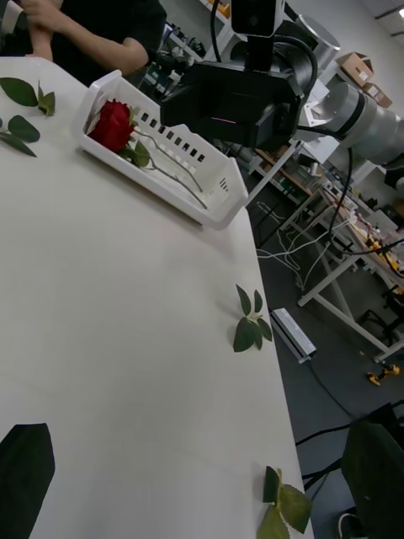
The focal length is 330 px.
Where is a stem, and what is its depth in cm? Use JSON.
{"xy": [157, 148], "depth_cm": 85.4}
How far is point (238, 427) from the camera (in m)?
0.393
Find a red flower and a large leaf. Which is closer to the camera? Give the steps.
Red flower: at (114, 128), depth: about 62.9 cm
Large leaf: at (295, 508), depth: about 34.1 cm
Depths: 34.1 < 62.9
Closer to the camera: large leaf
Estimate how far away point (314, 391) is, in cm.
206.2
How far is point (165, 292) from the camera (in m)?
0.490
